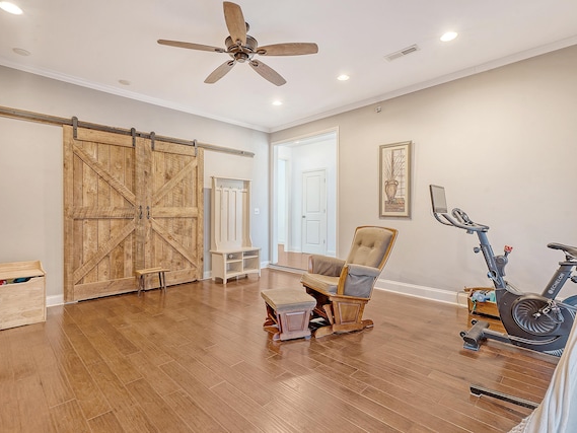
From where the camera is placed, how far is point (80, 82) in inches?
157

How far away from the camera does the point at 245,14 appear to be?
265cm

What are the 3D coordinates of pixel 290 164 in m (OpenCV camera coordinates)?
(0.06, -1.52, 8.57)

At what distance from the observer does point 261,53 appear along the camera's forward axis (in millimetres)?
2749

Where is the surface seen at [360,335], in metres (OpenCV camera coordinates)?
(0.73, 1.20, 2.94)

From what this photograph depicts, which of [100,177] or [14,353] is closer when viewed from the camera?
[14,353]

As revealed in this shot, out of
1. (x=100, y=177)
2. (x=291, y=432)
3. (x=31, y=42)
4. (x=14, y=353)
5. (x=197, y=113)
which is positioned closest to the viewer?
(x=291, y=432)

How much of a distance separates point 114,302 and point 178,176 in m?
2.13

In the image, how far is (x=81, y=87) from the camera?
4042 mm

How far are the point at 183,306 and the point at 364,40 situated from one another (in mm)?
3786

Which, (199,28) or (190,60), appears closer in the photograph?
(199,28)

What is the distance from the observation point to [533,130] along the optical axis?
3.26m

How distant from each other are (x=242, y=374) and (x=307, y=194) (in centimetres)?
634

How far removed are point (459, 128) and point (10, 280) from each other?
5.56 m

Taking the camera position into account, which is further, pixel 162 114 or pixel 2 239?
pixel 162 114

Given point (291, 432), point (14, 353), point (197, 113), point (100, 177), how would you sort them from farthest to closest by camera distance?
point (197, 113)
point (100, 177)
point (14, 353)
point (291, 432)

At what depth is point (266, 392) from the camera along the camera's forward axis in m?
1.98

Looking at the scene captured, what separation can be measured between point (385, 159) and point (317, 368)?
3.29 metres

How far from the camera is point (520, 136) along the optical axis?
3.35 m

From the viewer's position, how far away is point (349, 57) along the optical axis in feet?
11.1

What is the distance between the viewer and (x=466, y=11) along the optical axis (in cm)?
259

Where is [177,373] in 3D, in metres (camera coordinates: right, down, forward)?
(-0.83, 1.19, 2.21)

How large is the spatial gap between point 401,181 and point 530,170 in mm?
1508
